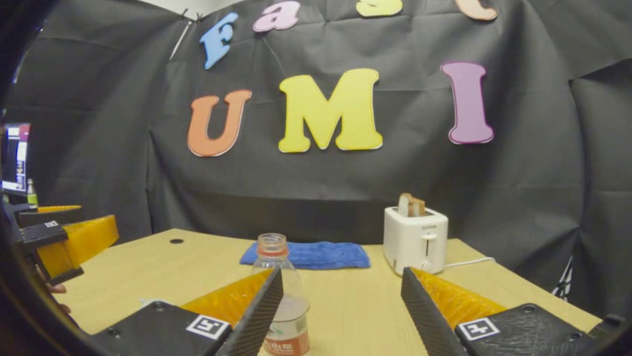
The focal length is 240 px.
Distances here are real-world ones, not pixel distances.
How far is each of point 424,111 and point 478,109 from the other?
18.6cm

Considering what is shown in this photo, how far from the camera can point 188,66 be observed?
42.28 inches

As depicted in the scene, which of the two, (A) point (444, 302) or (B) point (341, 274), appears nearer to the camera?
(A) point (444, 302)

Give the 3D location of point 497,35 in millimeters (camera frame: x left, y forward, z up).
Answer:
(-691, 547, 639)

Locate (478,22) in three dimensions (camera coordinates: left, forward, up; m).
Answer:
(-0.641, 0.586, 0.728)

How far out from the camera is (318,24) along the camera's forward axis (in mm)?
832

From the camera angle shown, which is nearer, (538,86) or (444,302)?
(444,302)

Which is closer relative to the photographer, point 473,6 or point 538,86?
point 538,86

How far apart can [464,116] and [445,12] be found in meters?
0.581

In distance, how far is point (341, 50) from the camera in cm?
78.4

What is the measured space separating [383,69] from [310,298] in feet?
2.667

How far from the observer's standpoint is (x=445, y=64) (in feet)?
2.083

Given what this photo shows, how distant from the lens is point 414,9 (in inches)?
27.59

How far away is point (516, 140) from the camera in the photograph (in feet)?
1.795

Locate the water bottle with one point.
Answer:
(285, 313)

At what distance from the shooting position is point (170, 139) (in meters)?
1.007

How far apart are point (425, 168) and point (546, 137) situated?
48.3 cm

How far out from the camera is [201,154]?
3.063 ft
